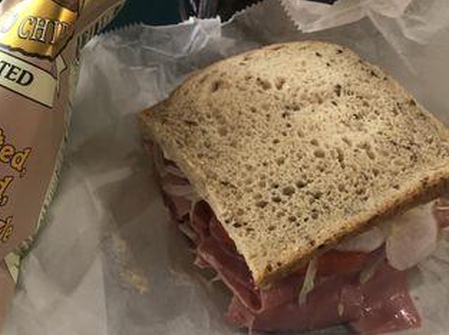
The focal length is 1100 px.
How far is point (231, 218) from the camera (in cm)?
42.8
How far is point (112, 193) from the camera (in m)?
0.461
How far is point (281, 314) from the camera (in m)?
0.427
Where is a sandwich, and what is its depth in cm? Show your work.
Pixel: (306, 185)
Edges: (174, 90), (418, 262)
Size in pixels = √((418 − 174)² + (262 − 90)²) = 299 px
Real size ≈ 11.9 cm
Distance from the camera = focal length × real size / size in pixels = 1100 × 11.9 / 299 = 43.8 cm
